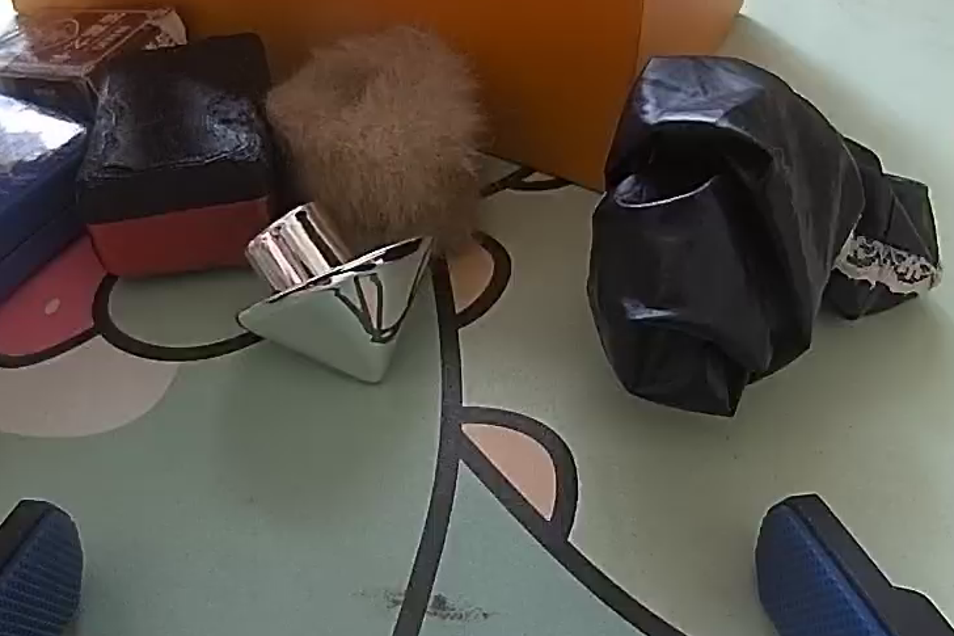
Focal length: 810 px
Q: Which direction should the silver cone be nudged, left or right, to bring it sideways toward the dark packet at pixel column 76, row 38 in the picture?
(a) left (b) right
A: (a) left
Q: If a robot used the dark packet at pixel column 76, row 38's position as its estimate of where the silver cone is, which way would that estimate be off in the image, left or right?
(a) left (b) right
A: (a) left
Q: In a top-to-bottom list of what's in the photo, would the brown fur ball be placed after the silver cone?
(a) yes (b) no
A: (b) no
Q: Should a rope on the black-and-red box at pixel column 182, row 159 be pulled rightwards to centre it in the frame?
(a) yes (b) no
A: (a) yes
